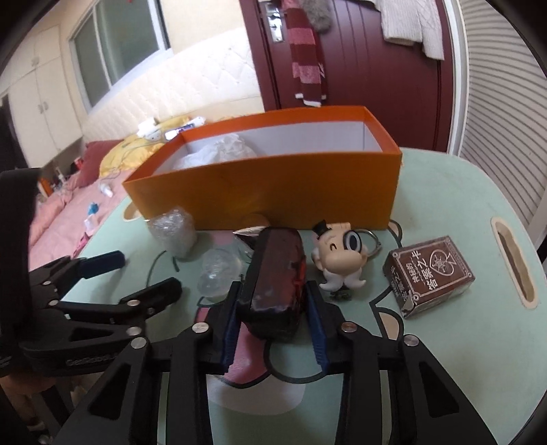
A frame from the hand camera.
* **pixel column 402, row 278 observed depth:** 101 mm.
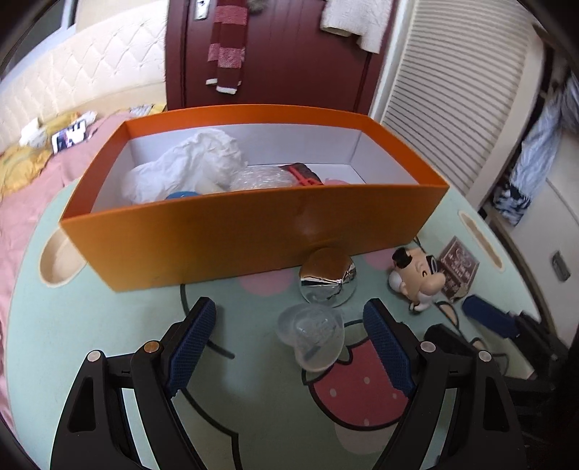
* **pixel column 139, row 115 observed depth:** 500 mm.
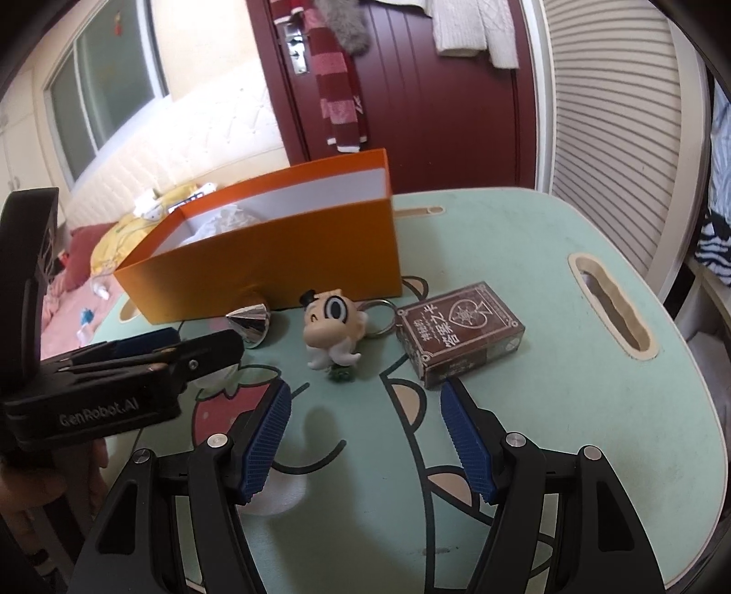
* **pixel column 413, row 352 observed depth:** 127 mm.
